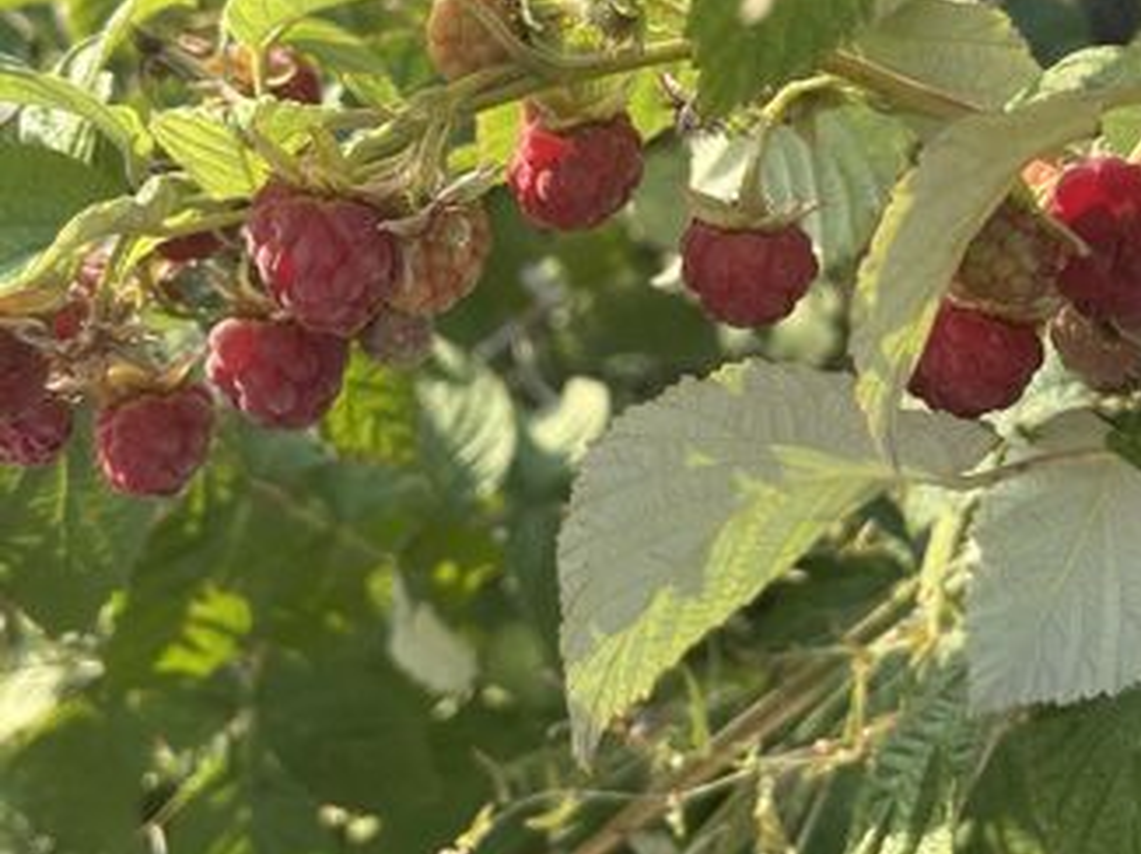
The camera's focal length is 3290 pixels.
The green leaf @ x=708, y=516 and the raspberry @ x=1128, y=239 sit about 6.6 cm from each other.
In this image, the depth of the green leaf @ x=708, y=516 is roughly 40.3 cm.
